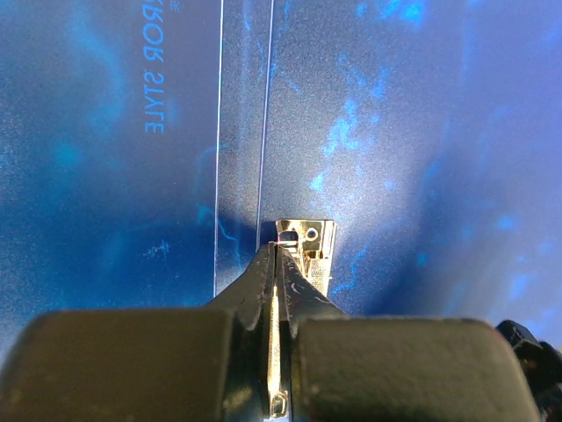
1. Which is the closer of the two, point 282,185 or point 544,174?
Point 282,185
2. How far does point 226,68 lie from the point of view of this shot? Roughly is fine.
129 mm
3. Along the viewing direction, how far away is point 103,76? Roughly is fine.
117 mm
